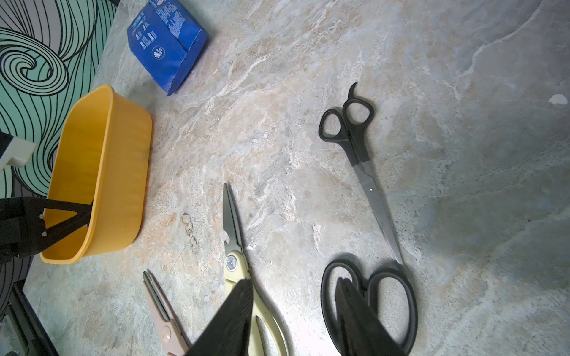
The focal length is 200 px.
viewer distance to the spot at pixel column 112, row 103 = 0.284 metres
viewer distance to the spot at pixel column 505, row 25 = 0.153 metres
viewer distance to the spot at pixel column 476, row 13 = 0.163 metres
